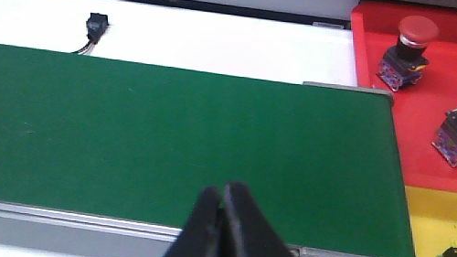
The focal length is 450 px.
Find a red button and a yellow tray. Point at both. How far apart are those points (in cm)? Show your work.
Red button: pixel (416, 27), depth ≈ 44.1 cm
Yellow tray: pixel (444, 217), depth ≈ 38.7 cm
Gap in the image plane ≈ 17.0 cm
Depth gap = 44.1 - 38.7 = 5.4 cm
Distance = sqrt(gap in the image plane^2 + depth gap^2) = sqrt(17.0^2 + 5.4^2) = 17.8 cm
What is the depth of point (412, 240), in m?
0.307
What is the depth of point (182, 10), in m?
0.569
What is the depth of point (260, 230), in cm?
8.8
